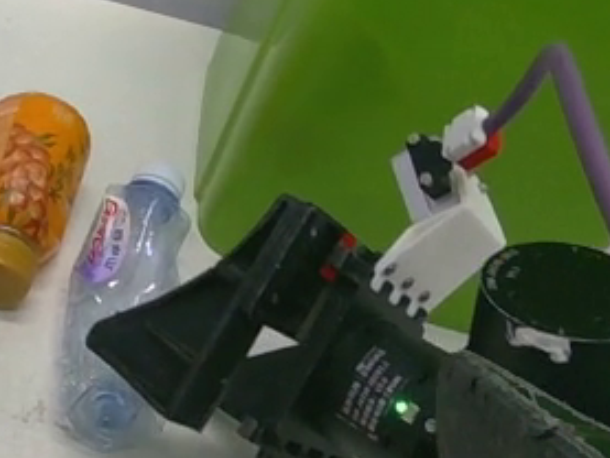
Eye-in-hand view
Need depth of the surface at (271, 122) from the camera. -> 52.0 centimeters.
Need depth of the surface at (102, 395) from the camera. -> 46.1 centimeters.
Need depth of the surface at (62, 91) from the camera. -> 62.6 centimeters.
Need depth of the surface at (109, 417) from the camera. -> 46.1 centimeters.
Need depth of the surface at (109, 172) from the camera. -> 59.2 centimeters.
